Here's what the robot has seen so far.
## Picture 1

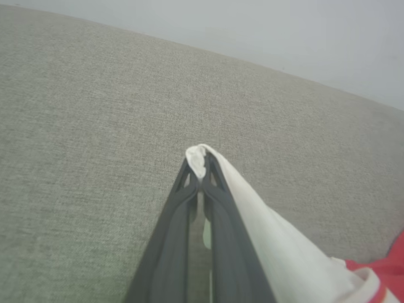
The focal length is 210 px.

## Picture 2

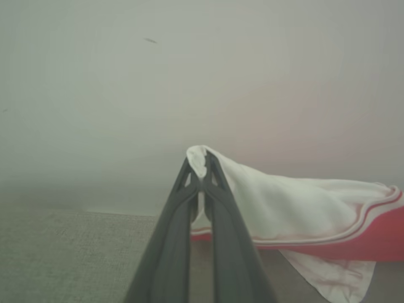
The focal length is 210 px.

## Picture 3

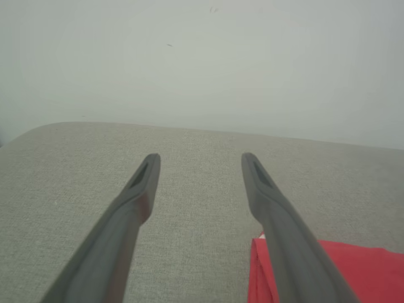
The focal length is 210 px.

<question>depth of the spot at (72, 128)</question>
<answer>About 0.450m.</answer>
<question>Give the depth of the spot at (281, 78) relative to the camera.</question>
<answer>About 0.575m.</answer>
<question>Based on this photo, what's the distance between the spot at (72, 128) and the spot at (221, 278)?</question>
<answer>About 0.425m.</answer>
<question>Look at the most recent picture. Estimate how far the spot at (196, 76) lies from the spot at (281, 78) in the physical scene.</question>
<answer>About 0.244m.</answer>
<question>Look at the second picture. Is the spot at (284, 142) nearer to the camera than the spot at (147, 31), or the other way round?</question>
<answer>The spot at (147, 31).</answer>
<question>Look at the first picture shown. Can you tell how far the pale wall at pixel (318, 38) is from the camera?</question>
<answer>About 0.476m.</answer>
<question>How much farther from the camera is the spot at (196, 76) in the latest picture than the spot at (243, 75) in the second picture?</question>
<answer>0.315m.</answer>
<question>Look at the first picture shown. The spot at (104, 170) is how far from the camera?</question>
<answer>About 0.142m.</answer>
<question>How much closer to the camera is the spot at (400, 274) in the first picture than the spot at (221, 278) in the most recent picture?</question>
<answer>0.058m.</answer>
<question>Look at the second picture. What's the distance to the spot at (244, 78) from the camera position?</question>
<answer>About 0.267m.</answer>
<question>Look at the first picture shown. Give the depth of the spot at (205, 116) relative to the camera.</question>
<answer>About 0.205m.</answer>
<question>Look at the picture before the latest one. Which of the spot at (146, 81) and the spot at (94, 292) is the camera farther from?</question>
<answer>The spot at (146, 81).</answer>
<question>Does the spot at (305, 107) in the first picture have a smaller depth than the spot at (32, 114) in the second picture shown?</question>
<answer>Yes.</answer>
